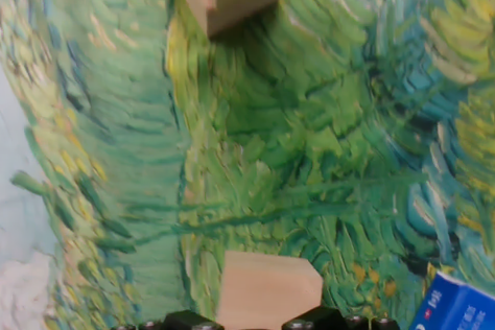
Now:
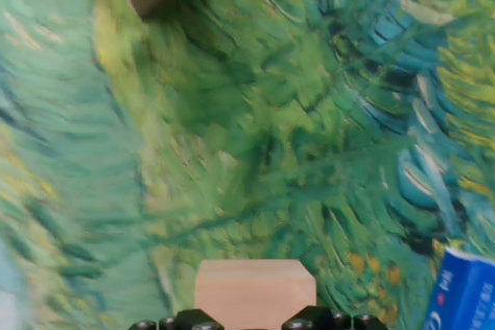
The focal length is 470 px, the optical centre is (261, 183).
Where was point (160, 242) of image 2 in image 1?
[190, 231]
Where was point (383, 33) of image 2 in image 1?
[414, 83]
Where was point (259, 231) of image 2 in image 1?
[278, 233]
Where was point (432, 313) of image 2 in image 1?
[418, 325]
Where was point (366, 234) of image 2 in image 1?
[371, 250]
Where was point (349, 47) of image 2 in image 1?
[383, 90]
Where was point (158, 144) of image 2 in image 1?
[204, 147]
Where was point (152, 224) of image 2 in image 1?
[187, 213]
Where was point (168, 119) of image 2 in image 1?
[217, 127]
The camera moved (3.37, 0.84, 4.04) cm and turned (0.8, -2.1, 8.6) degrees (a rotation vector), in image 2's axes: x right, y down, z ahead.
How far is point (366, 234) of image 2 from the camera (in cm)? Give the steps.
Same point in image 1: (371, 250)
Lens distortion: small
Without the rotation = (371, 250) rotated by (-0.8, 2.1, -8.6) degrees = (399, 239)
Disparity in x = 399 − 366 = 33 px
Pixels from centre = 399 − 261 = 138 px
Depth = (focal length × move right − pixels from centre × move ahead) ÷ disparity = (470 × 3.37 − 138 × 4.04) ÷ 33 = (1583.9 − 557.52) ÷ 33 = 1026.38 ÷ 33 = 31.1 cm
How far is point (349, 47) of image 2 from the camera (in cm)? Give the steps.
Same point in image 1: (383, 90)
Lens distortion: small
Without the rotation = (383, 90) rotated by (-0.8, 2.1, -8.6) degrees = (386, 77)
Disparity in x = 386 − 349 = 37 px
Pixels from centre = 386 − 261 = 125 px
Depth = (focal length × move right − pixels from centre × move ahead) ÷ disparity = (470 × 3.37 − 125 × 4.04) ÷ 37 = (1583.9 − 505) ÷ 37 = 1078.9 ÷ 37 = 29.2 cm
